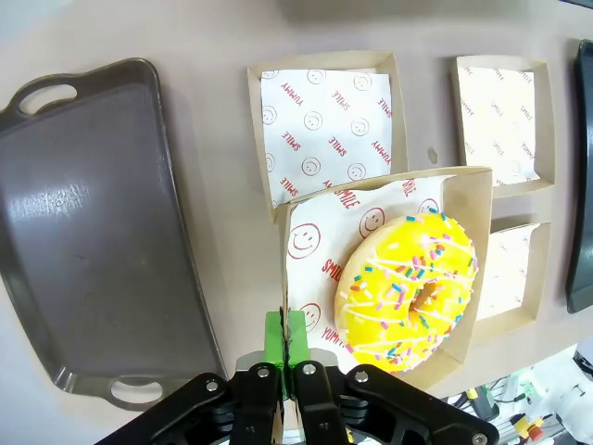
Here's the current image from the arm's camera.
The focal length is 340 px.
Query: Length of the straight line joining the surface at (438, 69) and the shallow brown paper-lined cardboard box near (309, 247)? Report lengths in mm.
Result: 268 millimetres
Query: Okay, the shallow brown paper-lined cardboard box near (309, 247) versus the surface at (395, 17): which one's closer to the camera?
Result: the shallow brown paper-lined cardboard box near (309, 247)
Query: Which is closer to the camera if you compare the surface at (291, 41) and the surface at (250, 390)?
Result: the surface at (250, 390)
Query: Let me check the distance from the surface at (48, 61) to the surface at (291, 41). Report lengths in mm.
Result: 270 millimetres
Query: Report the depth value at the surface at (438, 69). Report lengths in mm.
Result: 294 millimetres
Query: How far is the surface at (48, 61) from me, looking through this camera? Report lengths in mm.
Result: 266 millimetres
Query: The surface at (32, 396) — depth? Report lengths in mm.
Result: 405 millimetres
